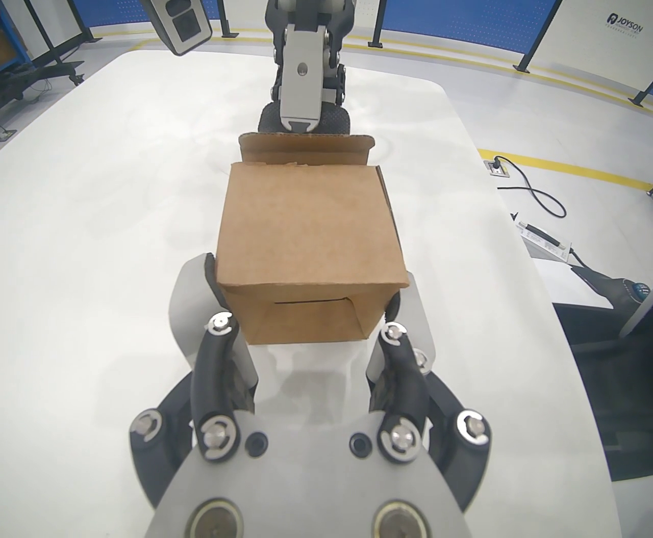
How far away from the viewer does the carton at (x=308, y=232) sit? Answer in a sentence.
Along the camera's viewing axis, the carton at (x=308, y=232) is 108 mm out.
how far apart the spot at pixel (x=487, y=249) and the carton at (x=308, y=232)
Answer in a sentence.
distance from the spot at pixel (x=487, y=249) to the carton at (x=308, y=232) is roughly 204 mm
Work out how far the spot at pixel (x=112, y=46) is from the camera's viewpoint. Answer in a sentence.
Measured from the camera, the spot at pixel (x=112, y=46) is 2158 mm away.
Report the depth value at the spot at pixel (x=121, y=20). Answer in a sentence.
Measured from the camera, the spot at pixel (x=121, y=20) is 2139 mm away.
